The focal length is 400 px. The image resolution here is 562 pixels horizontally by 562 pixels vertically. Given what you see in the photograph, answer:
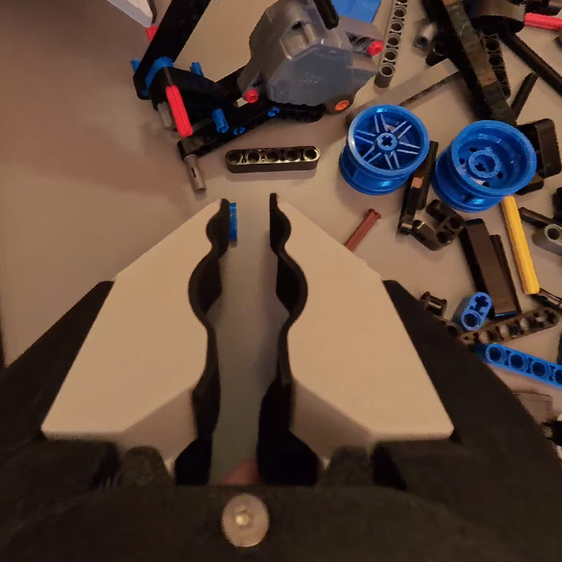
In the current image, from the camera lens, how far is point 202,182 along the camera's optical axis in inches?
6.35

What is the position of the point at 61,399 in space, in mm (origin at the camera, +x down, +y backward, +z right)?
(19, -67, -37)

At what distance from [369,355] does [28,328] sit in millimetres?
137

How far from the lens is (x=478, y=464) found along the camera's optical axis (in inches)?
2.56

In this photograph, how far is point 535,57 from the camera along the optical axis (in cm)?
17.9

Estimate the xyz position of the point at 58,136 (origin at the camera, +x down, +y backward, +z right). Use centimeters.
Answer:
(-6.5, -16.7, -10.1)

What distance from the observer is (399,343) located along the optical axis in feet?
0.270

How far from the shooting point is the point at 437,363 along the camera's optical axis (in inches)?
3.11

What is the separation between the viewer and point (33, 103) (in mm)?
169

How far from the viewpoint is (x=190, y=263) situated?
0.098 m

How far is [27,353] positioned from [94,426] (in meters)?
0.022

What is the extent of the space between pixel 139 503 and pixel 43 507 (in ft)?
0.047

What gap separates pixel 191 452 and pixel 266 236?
85 mm

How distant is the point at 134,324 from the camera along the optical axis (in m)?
0.081

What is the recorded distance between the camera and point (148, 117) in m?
0.171

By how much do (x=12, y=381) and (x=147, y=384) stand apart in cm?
2.4

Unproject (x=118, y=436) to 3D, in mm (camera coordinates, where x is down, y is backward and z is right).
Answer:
(24, -63, -26)

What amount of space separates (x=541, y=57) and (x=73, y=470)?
235mm
